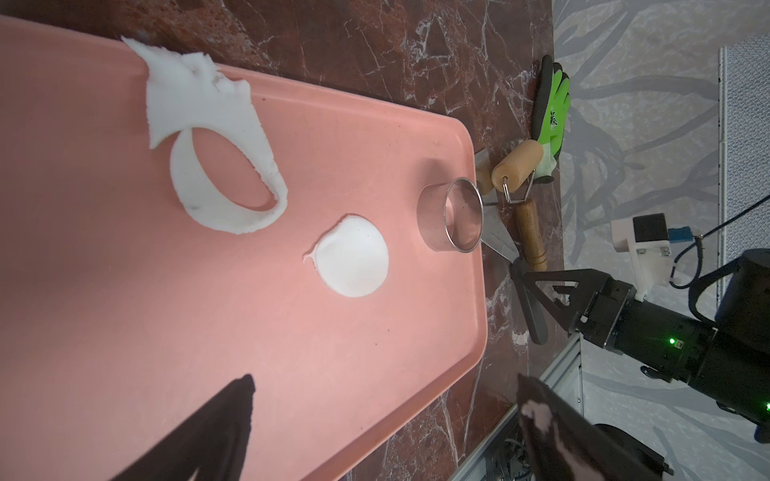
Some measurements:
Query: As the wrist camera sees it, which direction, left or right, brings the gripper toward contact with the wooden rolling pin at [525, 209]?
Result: Right.
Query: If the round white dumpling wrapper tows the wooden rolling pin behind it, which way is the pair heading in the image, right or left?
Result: Left.
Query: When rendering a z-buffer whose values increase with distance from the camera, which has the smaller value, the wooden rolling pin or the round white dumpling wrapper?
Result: The round white dumpling wrapper.
